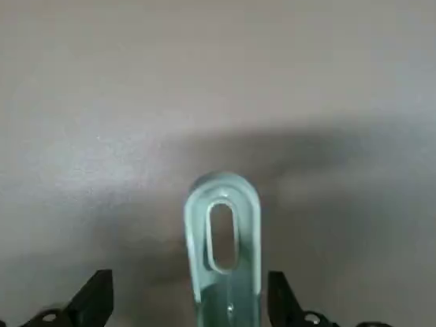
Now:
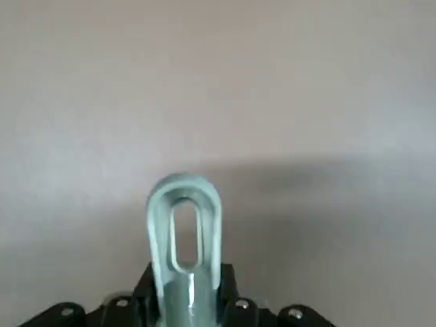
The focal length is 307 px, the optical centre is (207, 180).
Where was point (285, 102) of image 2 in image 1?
[405, 69]
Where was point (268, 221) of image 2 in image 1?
[385, 249]
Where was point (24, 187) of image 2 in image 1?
[39, 218]
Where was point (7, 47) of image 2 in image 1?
out of view
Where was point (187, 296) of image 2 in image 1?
moved
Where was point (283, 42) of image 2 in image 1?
out of view
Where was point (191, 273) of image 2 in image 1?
moved
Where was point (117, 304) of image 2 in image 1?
on the gripper
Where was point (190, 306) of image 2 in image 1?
moved
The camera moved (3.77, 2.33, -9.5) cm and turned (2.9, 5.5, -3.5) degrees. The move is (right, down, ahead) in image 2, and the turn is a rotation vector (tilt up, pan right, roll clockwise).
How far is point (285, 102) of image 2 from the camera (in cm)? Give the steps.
Match in image 1: (405, 69)
Lens distortion: small
With the camera's turn undone = (405, 69) rotated by (-2.9, -5.5, 3.5) degrees = (368, 102)
Disparity in x = 368 − 285 = 83 px
Pixels from centre = 368 − 207 = 161 px
Depth = (focal length × move right − pixels from centre × move ahead) / disparity = (307 × 3.77 − 161 × (-9.5)) / 83 = (1157.39 − (-1529.5)) / 83 = 2686.89 / 83 = 32.4 cm
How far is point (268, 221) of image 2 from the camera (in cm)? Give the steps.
Match in image 1: (385, 249)
Lens distortion: small
With the camera's turn undone = (385, 249) rotated by (-2.9, -5.5, 3.5) degrees = (345, 271)
Disparity in x = 345 − 268 = 77 px
Pixels from centre = 345 − 207 = 138 px
Depth = (focal length × move right − pixels from centre × move ahead) / disparity = (307 × 3.77 − 138 × (-9.5)) / 77 = (1157.39 − (-1311)) / 77 = 2468.39 / 77 = 32.1 cm
